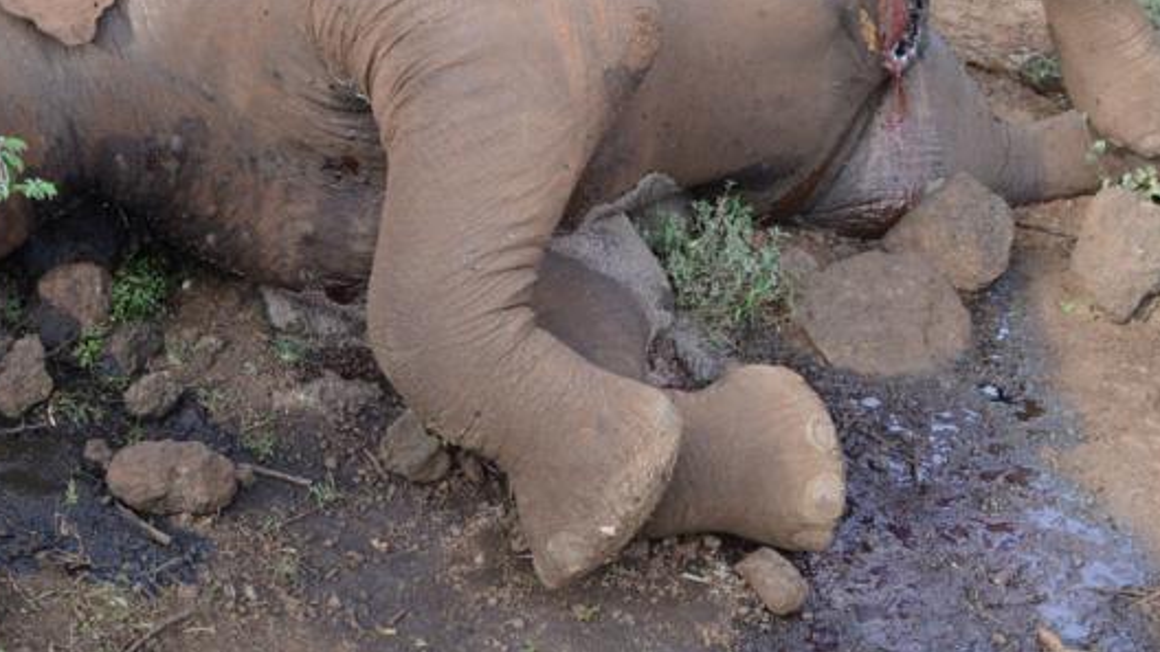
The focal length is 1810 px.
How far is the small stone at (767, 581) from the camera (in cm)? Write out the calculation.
Opposite edges: (750, 552), (799, 611)
Real size ≈ 13.3 cm
Size in pixels = √((799 - 750)² + (611 - 552)²) = 77 px
Distance from the camera = focal length · real size / size in pixels = 1810 · 13.3 / 77 = 312.6 cm
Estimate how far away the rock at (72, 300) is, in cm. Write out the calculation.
Opposite edges: (73, 262), (72, 346)
Real size ≈ 17.1 cm
Size in pixels = √((73 - 72)² + (346 - 262)²) = 84 px
Distance from the camera = focal length · real size / size in pixels = 1810 · 17.1 / 84 = 368.5 cm
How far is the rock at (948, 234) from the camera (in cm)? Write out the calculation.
Opposite edges: (907, 212), (1007, 268)
Real size ≈ 26.2 cm
Size in pixels = √((1007 - 907)² + (268 - 212)²) = 115 px
Distance from the camera = focal length · real size / size in pixels = 1810 · 26.2 / 115 = 412.4 cm
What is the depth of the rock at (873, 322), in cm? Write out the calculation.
Opposite edges: (795, 314), (970, 314)
Real size ≈ 38.2 cm
Size in pixels = 970 - 795 = 175 px
Distance from the camera = focal length · real size / size in pixels = 1810 · 38.2 / 175 = 395.1 cm
